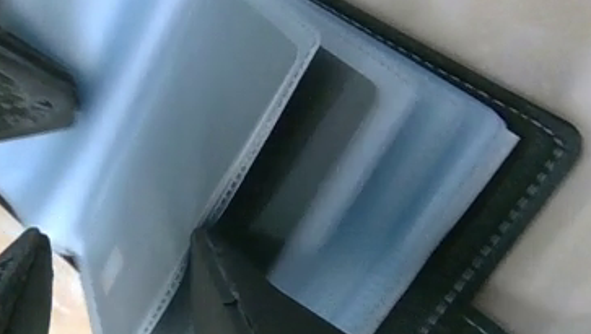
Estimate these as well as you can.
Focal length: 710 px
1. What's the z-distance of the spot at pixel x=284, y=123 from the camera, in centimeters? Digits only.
16.3
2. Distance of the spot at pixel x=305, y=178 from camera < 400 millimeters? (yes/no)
yes
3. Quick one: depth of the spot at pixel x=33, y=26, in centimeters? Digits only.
19.5
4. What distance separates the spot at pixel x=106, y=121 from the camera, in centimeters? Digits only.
18.5
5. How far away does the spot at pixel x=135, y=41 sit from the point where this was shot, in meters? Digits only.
0.178
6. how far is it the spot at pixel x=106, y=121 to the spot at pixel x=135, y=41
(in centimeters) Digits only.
2.3
